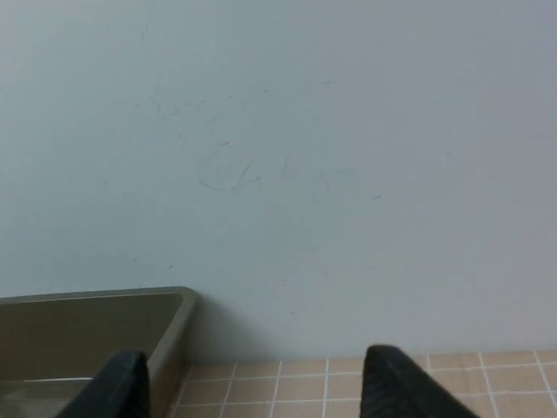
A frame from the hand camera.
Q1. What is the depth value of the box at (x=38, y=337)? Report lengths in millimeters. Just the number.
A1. 702

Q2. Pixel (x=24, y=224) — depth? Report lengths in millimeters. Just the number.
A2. 694

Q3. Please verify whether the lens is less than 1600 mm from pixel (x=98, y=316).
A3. yes

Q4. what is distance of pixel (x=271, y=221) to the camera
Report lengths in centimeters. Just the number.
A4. 65.3

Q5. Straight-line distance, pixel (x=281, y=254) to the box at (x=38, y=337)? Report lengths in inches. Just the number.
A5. 10.9

